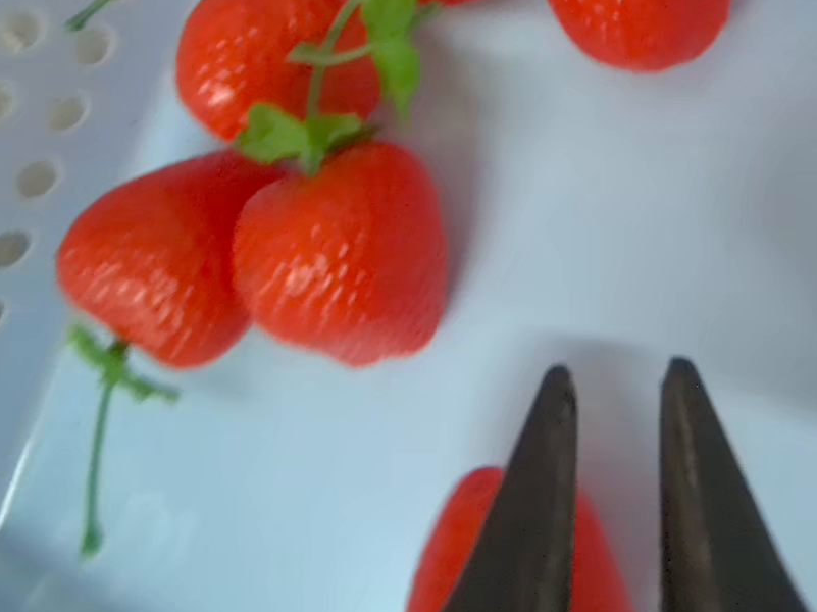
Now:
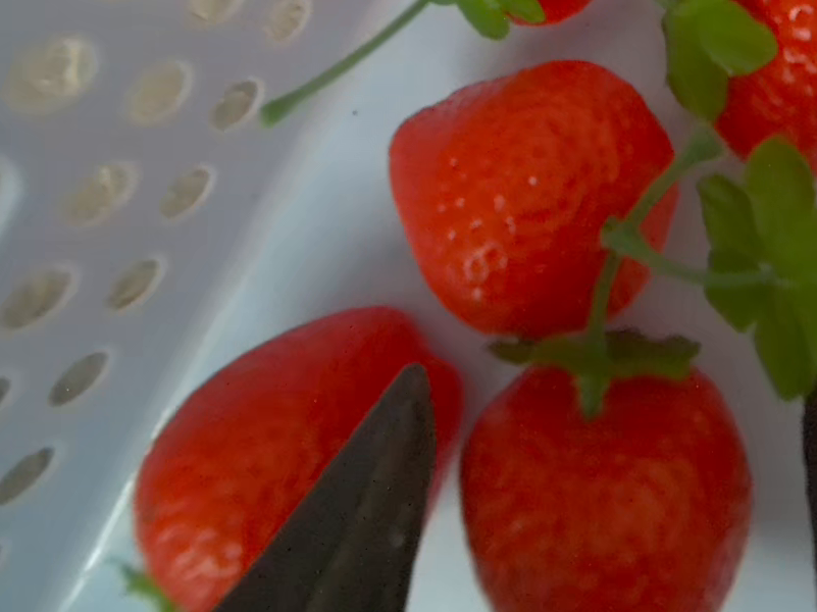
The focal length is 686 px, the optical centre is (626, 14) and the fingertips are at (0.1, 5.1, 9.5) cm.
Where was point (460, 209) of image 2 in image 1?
[204, 65]
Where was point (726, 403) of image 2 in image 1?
[410, 157]
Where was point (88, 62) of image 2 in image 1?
out of view
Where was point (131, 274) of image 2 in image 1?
[32, 170]
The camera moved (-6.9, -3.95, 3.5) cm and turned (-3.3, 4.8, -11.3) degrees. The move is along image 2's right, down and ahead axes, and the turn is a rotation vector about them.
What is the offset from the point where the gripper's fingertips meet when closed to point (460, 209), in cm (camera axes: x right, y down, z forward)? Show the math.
Match in image 1: (204, 65)
Lens distortion: small
Without the rotation = (204, 65) rotated by (3.3, -4.8, 11.3) degrees = (122, -67)
Parallax in x = 122 - 460 = -338 px
Pixels from centre = 122 - 626 = -504 px
Depth = (focal length * move right - pixels from centre * move ahead) / parallax = (686 * (-6.9) - (-504) * 3.5) / (-338) = (-4733.4 - (-1764)) / (-338) = -2969.4 / (-338) = 8.8 cm
Right of the camera ~ -2.1 cm
Down from the camera ~ 2.3 cm
Offset = (right, down, depth) - fingertips = (-2.1, 2.3, 8.8) - (0.1, 5.1, 9.5) = (-2.2, -2.8, -0.7) cm
Is that point where the fingertips would close? no
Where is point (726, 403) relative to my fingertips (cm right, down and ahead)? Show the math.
Match in image 1: (410, 157)
Lens distortion: small
Without the rotation = (410, 157) rotated by (3.3, -4.8, 11.3) degrees = (327, 69)
Parallax in x = 327 - 726 = -399 px
Pixels from centre = 327 - 626 = -299 px
Depth = (focal length * move right - pixels from centre * move ahead) / parallax = (686 * (-6.9) - (-299) * 3.5) / (-399) = (-4733.4 - (-1046.5)) / (-399) = -3686.9 / (-399) = 9.2 cm
Right of the camera ~ 1.4 cm
Down from the camera ~ 4.9 cm
Offset = (right, down, depth) - fingertips = (1.4, 4.9, 9.2) - (0.1, 5.1, 9.5) = (1.3, -0.2, -0.3) cm
Is that point where the fingertips would close? yes
